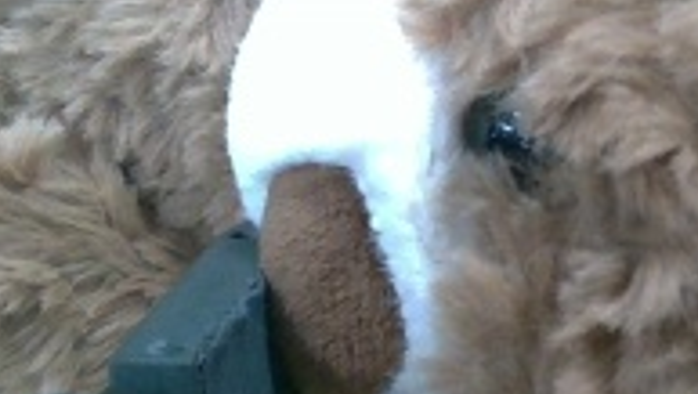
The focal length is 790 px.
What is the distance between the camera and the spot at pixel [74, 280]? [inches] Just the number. 4.7
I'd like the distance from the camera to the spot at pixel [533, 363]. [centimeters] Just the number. 6.7
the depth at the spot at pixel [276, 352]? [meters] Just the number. 0.083
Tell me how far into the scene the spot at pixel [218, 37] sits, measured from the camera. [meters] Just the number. 0.111
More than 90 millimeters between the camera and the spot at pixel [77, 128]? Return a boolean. True
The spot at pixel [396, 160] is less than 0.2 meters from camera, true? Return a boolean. True
